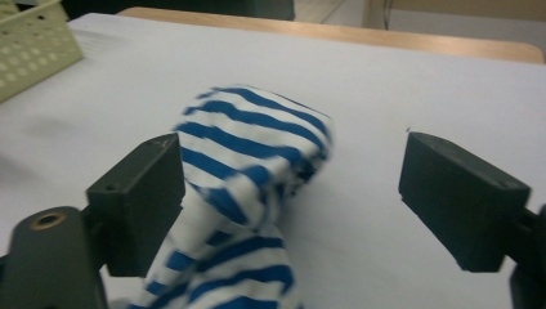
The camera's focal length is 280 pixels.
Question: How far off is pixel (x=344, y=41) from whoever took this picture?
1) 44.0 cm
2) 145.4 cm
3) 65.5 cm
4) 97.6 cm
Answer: 1

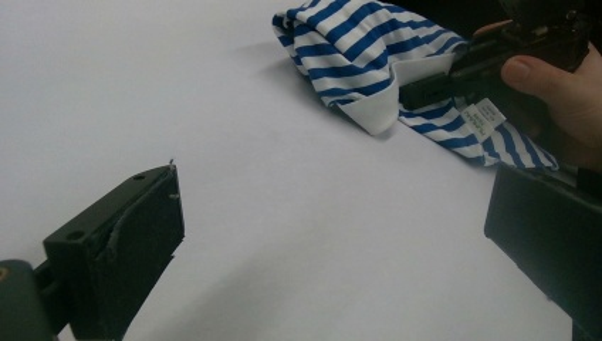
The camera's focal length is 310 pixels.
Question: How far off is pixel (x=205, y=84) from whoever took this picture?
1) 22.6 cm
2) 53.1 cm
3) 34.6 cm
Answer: 1

